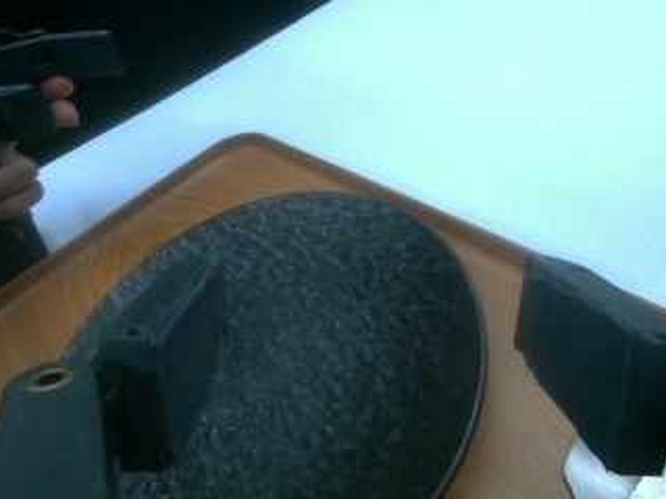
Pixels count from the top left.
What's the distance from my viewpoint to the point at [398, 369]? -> Around 189 mm.
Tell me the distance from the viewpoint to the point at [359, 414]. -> The depth is 184 mm.
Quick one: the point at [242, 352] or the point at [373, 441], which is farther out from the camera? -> The point at [242, 352].
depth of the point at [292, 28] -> 554 mm from the camera.
